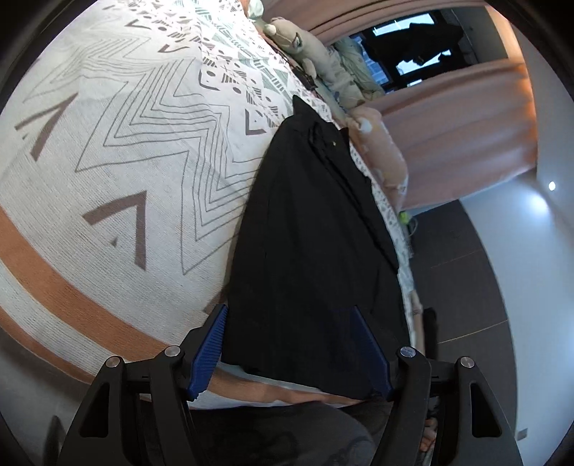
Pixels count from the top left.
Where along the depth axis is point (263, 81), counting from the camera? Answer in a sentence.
Looking through the camera, point (263, 81) is about 14.1 in away.
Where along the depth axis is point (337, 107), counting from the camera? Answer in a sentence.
Looking through the camera, point (337, 107) is about 46.8 in away.
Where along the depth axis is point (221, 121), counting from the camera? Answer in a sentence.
Looking through the camera, point (221, 121) is about 7.5 in away.
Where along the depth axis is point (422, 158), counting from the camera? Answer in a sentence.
Looking through the camera, point (422, 158) is about 61.5 in away.
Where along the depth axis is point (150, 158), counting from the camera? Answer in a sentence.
Looking through the camera, point (150, 158) is about 4.3 in away.
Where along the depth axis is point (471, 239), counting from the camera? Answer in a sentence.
Looking through the camera, point (471, 239) is about 63.1 in away.
